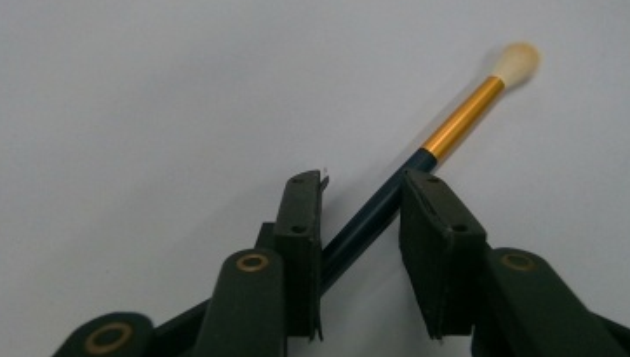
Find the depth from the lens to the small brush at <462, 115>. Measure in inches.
4.5

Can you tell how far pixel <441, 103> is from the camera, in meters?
0.123

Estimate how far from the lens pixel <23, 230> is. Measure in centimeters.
11.6

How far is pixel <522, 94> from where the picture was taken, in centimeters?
12.2

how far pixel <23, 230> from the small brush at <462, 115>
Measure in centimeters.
13.9

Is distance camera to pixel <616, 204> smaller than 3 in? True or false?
false

